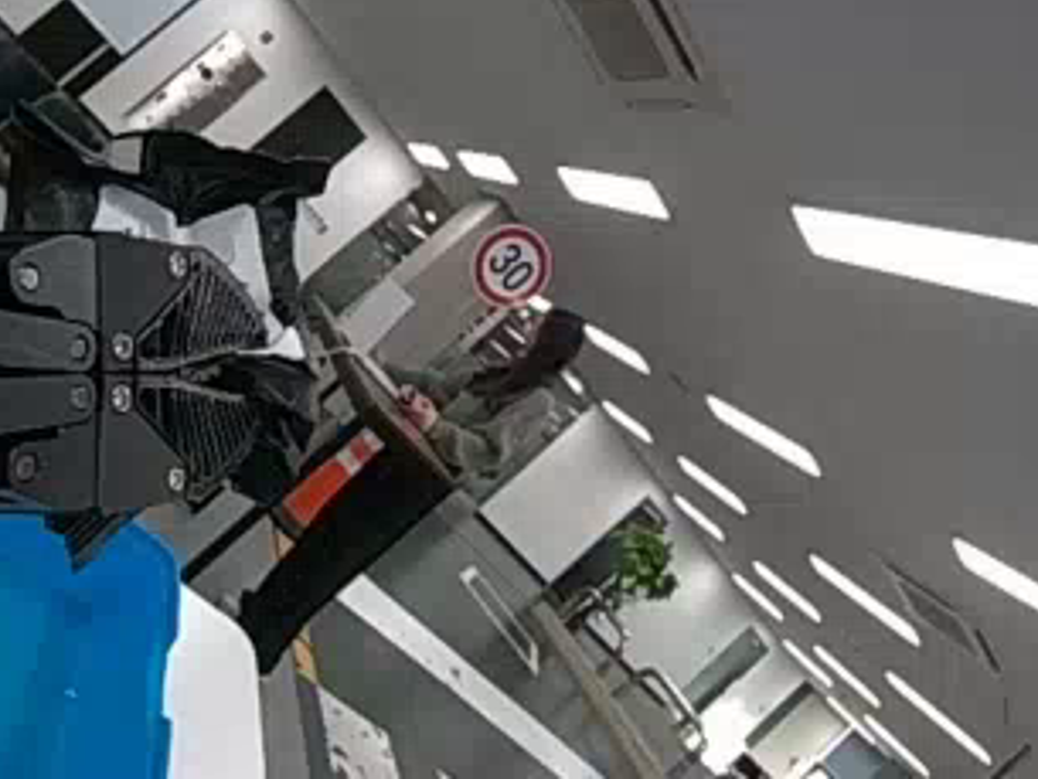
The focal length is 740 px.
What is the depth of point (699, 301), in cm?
464.6
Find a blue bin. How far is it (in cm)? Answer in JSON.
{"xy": [22, 644], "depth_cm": 54.9}
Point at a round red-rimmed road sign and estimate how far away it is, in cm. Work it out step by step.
Location: (515, 253)
Edges: (474, 265), (553, 265)
Size in the image = 553 - 474 = 79 px
Real size ≈ 44.1 cm
Depth = focal length · real size / size in the image = 740 · 44.1 / 79 = 413.1 cm
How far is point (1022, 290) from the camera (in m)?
2.32
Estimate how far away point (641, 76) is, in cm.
336.1
